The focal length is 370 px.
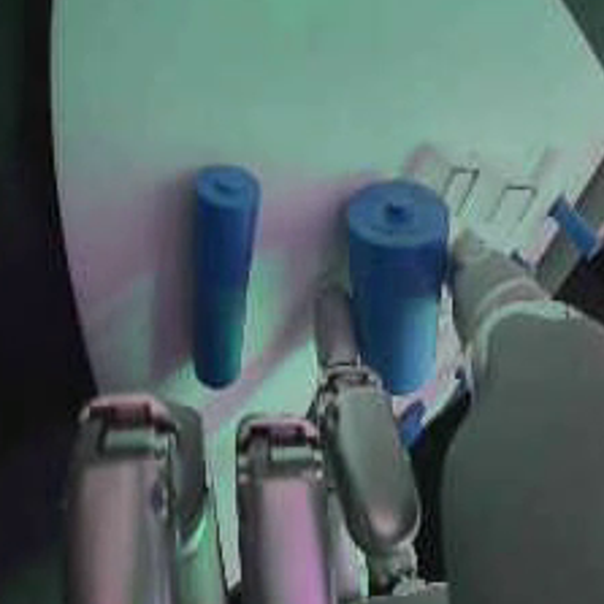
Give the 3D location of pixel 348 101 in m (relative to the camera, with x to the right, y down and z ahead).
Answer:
(0.010, -0.043, 0.095)

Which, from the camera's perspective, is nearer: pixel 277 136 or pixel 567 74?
pixel 277 136

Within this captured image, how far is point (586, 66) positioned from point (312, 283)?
0.17m

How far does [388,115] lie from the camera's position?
105mm

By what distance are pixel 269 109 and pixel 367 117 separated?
32 mm

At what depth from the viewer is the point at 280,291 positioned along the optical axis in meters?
0.12

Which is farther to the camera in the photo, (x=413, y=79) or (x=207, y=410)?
(x=207, y=410)

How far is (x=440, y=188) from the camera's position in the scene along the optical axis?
0.422 ft

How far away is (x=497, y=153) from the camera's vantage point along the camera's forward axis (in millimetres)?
148

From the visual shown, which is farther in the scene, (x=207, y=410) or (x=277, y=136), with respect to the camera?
(x=207, y=410)

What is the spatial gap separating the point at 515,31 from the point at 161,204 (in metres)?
0.12

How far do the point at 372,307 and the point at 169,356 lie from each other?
65mm

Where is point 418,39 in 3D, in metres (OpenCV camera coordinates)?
(0.028, -0.061, 0.092)

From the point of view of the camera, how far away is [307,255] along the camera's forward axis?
12.2 cm

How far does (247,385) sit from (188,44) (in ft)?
0.33

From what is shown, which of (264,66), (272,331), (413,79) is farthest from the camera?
(272,331)

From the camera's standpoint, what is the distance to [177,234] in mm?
90

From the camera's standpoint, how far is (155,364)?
0.11 m

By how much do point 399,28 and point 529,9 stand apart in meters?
0.06

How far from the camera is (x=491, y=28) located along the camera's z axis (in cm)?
10.1

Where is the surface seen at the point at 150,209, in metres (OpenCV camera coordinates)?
(-0.035, -0.017, 0.082)

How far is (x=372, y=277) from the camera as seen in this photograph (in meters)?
0.11

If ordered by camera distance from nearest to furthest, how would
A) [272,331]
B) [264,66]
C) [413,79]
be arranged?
[264,66]
[413,79]
[272,331]
